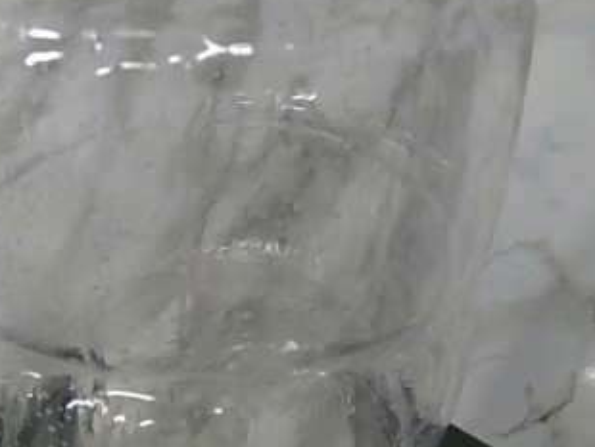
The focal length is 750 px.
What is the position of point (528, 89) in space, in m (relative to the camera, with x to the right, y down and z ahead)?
(0.088, -0.050, 0.296)

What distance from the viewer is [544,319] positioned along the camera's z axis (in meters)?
0.259

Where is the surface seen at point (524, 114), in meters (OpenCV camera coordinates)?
(0.085, -0.041, 0.293)

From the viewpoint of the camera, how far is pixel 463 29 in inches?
12.99

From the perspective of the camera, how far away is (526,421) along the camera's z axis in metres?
0.247

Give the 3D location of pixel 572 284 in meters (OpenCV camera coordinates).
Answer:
(0.094, 0.021, 0.260)

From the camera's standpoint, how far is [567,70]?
0.294 meters

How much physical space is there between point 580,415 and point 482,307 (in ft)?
0.159

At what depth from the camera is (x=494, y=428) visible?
0.250 metres

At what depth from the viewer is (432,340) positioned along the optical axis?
274mm

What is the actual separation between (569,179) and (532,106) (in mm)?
34

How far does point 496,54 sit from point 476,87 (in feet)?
0.051

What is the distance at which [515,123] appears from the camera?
29.8 cm

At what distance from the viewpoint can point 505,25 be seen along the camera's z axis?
0.320 metres

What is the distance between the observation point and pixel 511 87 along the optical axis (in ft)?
1.003
